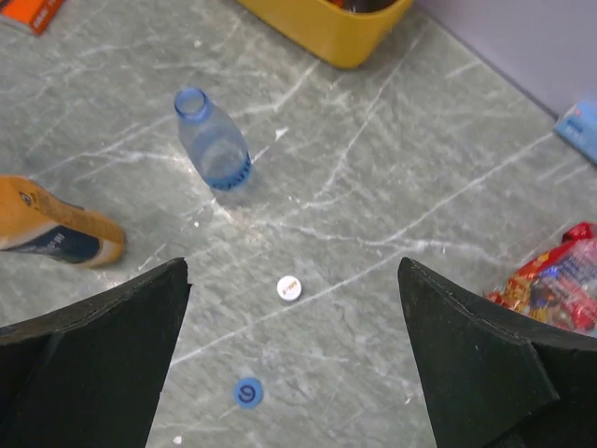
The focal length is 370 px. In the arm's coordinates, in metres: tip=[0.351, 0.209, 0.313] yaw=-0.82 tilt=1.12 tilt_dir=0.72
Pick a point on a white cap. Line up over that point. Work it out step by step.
White cap: at (289, 285)
Spot straight below the gripper: (291, 296)
Offset right in the image ≈ -0.003 m
Offset up in the image ≈ 0.013 m
Image right, in the arm's axes = (cos(yaw), sin(yaw)) = (cos(-0.82), sin(-0.82)) = (0.682, -0.731)
Image up, in the arm's axes = (-sin(yaw), cos(yaw)) = (0.731, 0.682)
Move = offset right * image right + offset up * image up = -0.003 * (0.682, -0.731) + 0.013 * (0.731, 0.682) = (0.007, 0.011) m
Goal = tip + move = (0.351, 0.209) + (0.007, 0.011) = (0.358, 0.220) m
Length of the move = sqrt(0.007^2 + 0.011^2) = 0.013 m
Lined up to begin with (within 0.02 m)? 0.013 < 0.02, so yes
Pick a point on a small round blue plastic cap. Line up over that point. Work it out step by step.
Small round blue plastic cap: at (247, 391)
Spot straight below the gripper: (291, 296)
Offset right in the image ≈ -0.049 m
Offset up in the image ≈ -0.106 m
Image right, in the arm's axes = (cos(yaw), sin(yaw)) = (cos(-0.82), sin(-0.82)) = (0.682, -0.731)
Image up, in the arm's axes = (-sin(yaw), cos(yaw)) = (0.731, 0.682)
Move = offset right * image right + offset up * image up = -0.049 * (0.682, -0.731) + (-0.106) * (0.731, 0.682) = (-0.111, -0.036) m
Goal = tip + move = (0.351, 0.209) + (-0.111, -0.036) = (0.240, 0.173) m
Length of the move = sqrt((-0.111)^2 + (-0.036)^2) = 0.117 m
Lined up to begin with (within 0.02 m)? 0.117 >= 0.02, so no
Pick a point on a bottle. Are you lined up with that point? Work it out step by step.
Bottle: at (212, 140)
Spot straight below the gripper: (291, 296)
Offset right in the image ≈ -0.078 m
Offset up in the image ≈ 0.141 m
Image right, in the arm's axes = (cos(yaw), sin(yaw)) = (cos(-0.82), sin(-0.82)) = (0.682, -0.731)
Image up, in the arm's axes = (-sin(yaw), cos(yaw)) = (0.731, 0.682)
Move = offset right * image right + offset up * image up = -0.078 * (0.682, -0.731) + 0.141 * (0.731, 0.682) = (0.050, 0.153) m
Goal = tip + move = (0.351, 0.209) + (0.050, 0.153) = (0.401, 0.362) m
Length of the move = sqrt(0.050^2 + 0.153^2) = 0.161 m
Lined up (within 0.02 m)? 0.161 >= 0.02, so no
